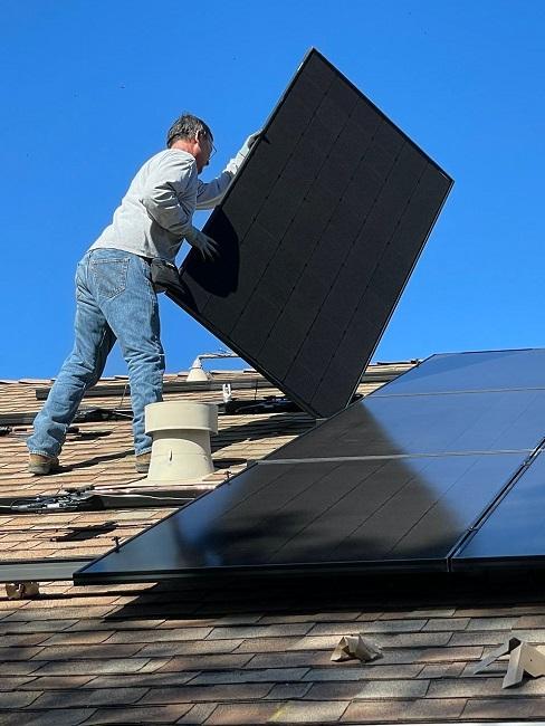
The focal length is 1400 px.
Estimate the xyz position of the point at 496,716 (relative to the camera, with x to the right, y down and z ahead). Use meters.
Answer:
(0.51, 0.81, 3.21)

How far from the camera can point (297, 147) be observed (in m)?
8.24

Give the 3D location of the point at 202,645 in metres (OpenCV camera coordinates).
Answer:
(-0.21, 0.85, 4.21)

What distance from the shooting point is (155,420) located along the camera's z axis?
671 centimetres

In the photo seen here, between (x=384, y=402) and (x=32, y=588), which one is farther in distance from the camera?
(x=384, y=402)

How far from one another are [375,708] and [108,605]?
1.60 metres

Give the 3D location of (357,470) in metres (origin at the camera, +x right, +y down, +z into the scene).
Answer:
(0.34, 0.43, 5.52)

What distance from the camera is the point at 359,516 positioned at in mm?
4715

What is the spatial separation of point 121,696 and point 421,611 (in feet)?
3.42

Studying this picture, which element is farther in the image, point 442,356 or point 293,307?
point 442,356

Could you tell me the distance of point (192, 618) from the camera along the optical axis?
4.52 metres

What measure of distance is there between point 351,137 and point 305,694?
5.48 meters

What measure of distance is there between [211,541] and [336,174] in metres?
4.19

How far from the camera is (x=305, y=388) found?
7.63 m

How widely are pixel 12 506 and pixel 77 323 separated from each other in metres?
1.53

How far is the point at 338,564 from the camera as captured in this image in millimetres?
4195

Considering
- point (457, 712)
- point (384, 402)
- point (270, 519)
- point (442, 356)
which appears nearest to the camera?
point (457, 712)

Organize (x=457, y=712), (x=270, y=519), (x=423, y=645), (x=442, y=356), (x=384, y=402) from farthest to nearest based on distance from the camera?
(x=442, y=356) > (x=384, y=402) > (x=270, y=519) > (x=423, y=645) > (x=457, y=712)

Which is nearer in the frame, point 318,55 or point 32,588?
point 32,588

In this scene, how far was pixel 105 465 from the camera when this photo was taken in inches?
309

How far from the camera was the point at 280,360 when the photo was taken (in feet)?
24.9

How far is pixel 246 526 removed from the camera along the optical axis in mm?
4777

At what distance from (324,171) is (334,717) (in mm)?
5352
